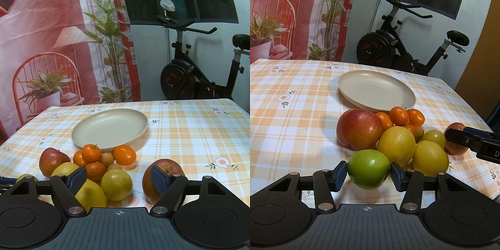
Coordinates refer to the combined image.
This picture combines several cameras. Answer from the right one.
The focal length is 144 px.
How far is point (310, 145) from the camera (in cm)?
21.1
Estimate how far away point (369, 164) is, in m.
0.130
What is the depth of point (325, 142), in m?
0.222
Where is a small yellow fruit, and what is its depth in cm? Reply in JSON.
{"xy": [434, 135], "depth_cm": 22.9}
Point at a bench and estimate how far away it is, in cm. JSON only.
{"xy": [275, 119], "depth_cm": 23.0}
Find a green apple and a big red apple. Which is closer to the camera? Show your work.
Green apple: at (369, 168), depth ≈ 12.9 cm
Big red apple: at (359, 131), depth ≈ 19.1 cm
Compare the depths: 12.9 < 19.1
Closer: green apple
